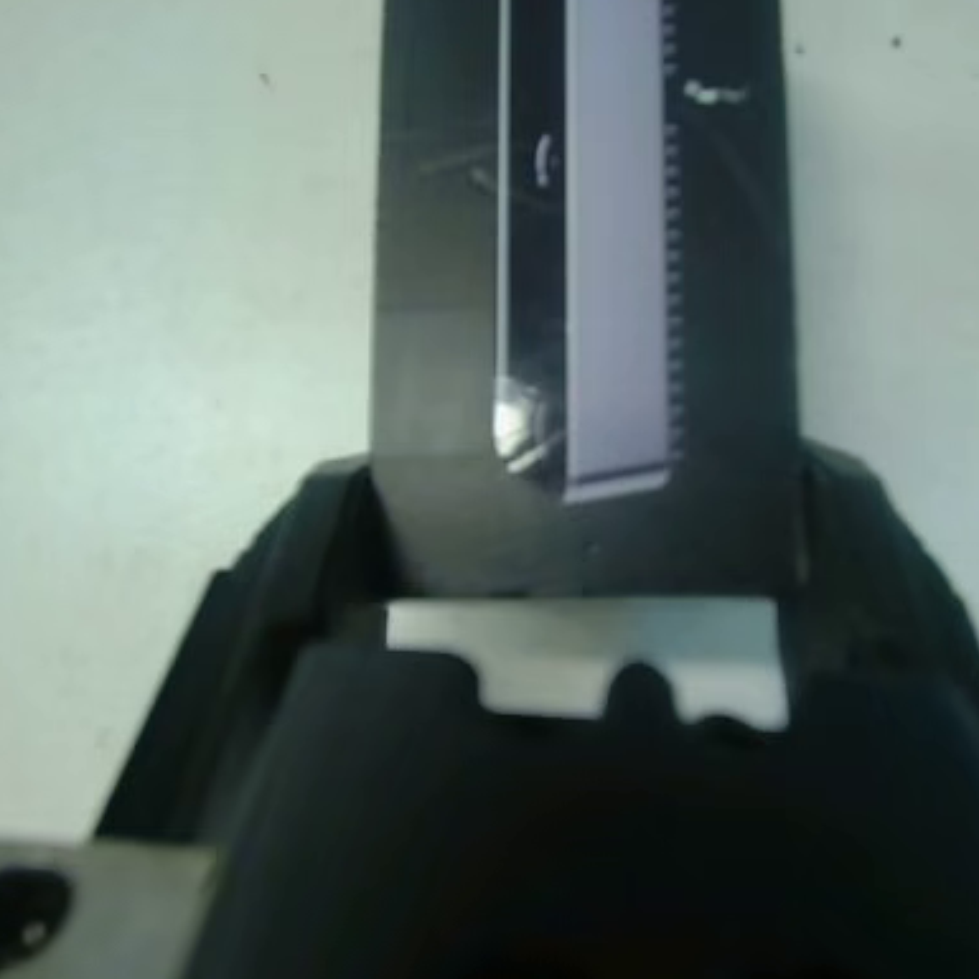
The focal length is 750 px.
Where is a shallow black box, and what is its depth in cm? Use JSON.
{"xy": [586, 382], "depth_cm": 9.9}
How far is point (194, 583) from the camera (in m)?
0.129
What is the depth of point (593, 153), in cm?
10.0
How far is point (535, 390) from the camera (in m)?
0.099
